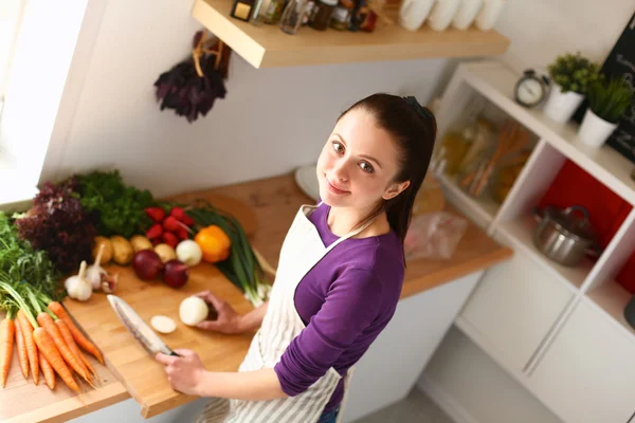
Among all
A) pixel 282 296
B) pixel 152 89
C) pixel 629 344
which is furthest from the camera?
pixel 629 344

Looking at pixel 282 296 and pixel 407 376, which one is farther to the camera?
pixel 407 376

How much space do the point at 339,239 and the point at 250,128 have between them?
94 cm

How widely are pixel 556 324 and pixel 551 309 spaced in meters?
0.05

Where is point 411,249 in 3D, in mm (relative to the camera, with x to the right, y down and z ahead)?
(310, 124, 2564)

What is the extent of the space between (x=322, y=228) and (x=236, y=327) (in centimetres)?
46

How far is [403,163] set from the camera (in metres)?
1.46

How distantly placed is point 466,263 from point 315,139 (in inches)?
26.6

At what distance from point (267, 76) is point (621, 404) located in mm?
1548

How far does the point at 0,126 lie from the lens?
6.95 ft

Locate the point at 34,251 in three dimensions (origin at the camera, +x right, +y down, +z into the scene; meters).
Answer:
(-0.68, 0.10, 1.86)

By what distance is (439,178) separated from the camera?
2.90m

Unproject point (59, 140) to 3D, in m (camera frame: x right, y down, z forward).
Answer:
(-0.66, -0.18, 1.98)

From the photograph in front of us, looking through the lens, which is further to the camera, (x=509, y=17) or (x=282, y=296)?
(x=509, y=17)

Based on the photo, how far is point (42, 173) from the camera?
6.62 feet

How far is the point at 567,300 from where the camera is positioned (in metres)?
2.60

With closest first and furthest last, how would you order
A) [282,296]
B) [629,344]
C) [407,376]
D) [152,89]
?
[282,296], [152,89], [629,344], [407,376]

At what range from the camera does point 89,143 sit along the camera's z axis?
6.73 feet

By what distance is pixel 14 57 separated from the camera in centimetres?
202

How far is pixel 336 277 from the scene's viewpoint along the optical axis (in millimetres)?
1562

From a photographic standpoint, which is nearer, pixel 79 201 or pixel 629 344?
pixel 79 201

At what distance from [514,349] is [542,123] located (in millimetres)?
822

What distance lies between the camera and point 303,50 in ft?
6.25
